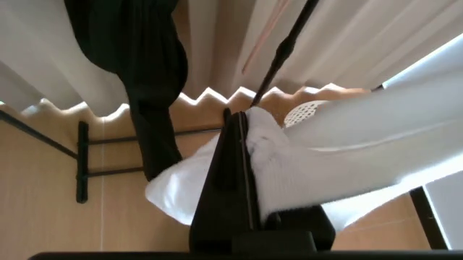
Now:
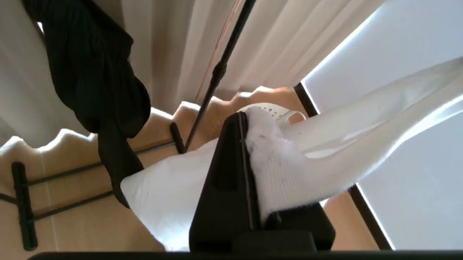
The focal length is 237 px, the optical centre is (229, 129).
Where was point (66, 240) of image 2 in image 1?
[111, 202]
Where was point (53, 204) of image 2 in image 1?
[105, 166]
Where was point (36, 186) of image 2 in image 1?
[95, 147]
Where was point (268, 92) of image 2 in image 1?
[339, 91]
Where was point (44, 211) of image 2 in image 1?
[97, 171]
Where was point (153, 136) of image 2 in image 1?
[206, 118]
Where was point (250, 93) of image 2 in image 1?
[317, 89]
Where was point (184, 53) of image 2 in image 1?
[249, 31]
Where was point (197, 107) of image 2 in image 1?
[254, 95]
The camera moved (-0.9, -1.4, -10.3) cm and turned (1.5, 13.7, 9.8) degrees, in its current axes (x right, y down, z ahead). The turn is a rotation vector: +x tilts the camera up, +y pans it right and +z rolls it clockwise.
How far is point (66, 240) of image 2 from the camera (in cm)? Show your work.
Match in image 1: (111, 202)
Lens distortion: small
Corrected for the turn = (111, 202) rotated by (-1.5, -13.7, -9.8) degrees = (46, 249)
Shift in x = 46 - 66 = -20 px
Pixels from centre = 46 - 229 = -183 px
Depth = (focal length * move right - pixels from centre * move ahead) / shift = (237 * (-0.9) - (-183) * (-10.3)) / (-20) = (-213.3 - 1884.9) / (-20) = -2098.2 / (-20) = 104.9 cm
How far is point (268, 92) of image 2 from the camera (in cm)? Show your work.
Match in image 1: (339, 91)
Lens distortion: small
Corrected for the turn = (339, 91) rotated by (-1.5, -13.7, -9.8) degrees = (269, 88)
Shift in y = 88 - 92 = -4 px, too small to triangulate
Depth by eye: about 178.5 cm
